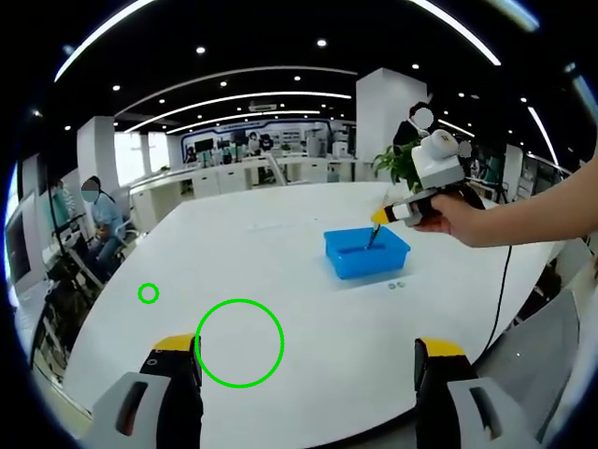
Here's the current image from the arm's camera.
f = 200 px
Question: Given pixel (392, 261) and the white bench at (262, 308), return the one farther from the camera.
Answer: Pixel (392, 261).

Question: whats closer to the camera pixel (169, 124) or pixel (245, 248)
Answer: Pixel (245, 248).

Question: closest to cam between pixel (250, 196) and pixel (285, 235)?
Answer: Pixel (285, 235).

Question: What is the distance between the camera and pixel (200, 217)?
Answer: 0.73 m.

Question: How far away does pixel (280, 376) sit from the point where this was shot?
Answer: 0.21 m.

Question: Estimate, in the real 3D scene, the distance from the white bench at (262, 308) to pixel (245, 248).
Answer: 0.22 m.

